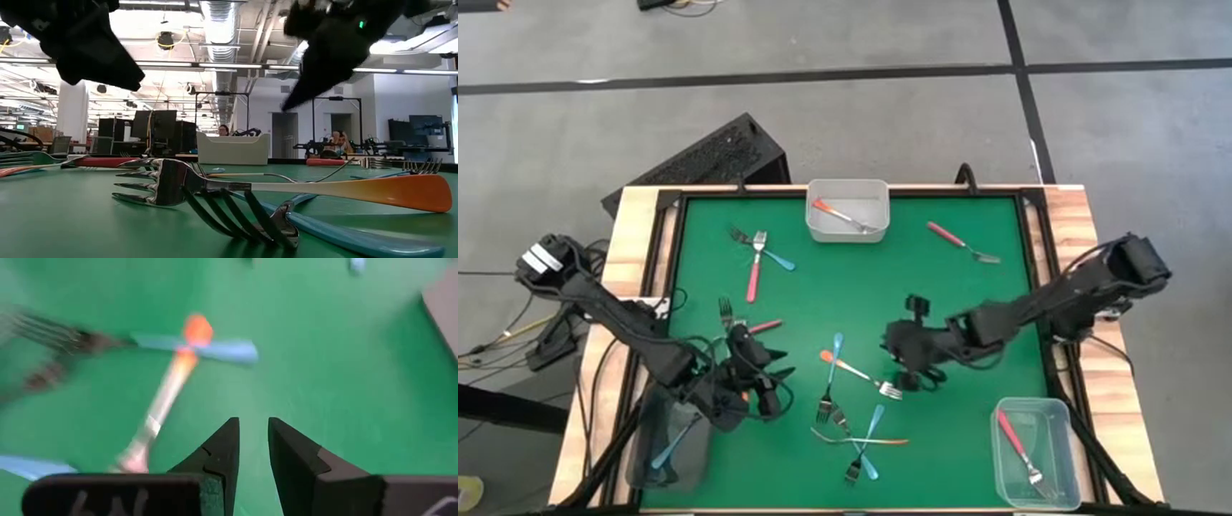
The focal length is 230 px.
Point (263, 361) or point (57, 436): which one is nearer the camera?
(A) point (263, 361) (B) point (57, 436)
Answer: B
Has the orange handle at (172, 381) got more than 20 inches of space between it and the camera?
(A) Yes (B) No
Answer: B
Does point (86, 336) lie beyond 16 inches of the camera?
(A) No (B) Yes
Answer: A
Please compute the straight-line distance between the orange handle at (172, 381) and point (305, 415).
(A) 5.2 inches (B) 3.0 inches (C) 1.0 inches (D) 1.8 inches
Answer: A
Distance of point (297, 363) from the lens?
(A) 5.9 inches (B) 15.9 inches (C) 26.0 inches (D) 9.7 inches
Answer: D
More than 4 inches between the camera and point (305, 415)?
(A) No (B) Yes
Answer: B
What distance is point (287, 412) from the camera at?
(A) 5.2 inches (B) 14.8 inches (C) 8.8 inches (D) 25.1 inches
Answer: C
